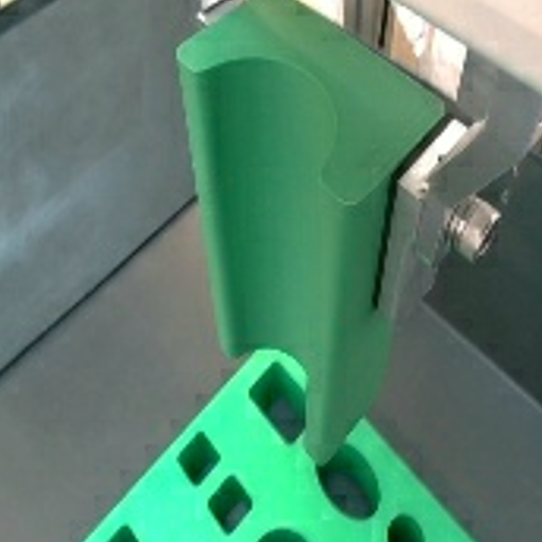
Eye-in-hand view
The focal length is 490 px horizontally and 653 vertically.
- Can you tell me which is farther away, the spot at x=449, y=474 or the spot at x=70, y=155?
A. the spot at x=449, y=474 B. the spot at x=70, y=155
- B
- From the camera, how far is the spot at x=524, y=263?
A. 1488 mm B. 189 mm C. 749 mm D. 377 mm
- D
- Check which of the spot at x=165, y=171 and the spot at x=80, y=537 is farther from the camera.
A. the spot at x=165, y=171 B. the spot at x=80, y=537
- A
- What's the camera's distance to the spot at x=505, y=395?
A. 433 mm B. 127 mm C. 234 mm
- A
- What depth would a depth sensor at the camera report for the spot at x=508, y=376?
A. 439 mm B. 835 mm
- A
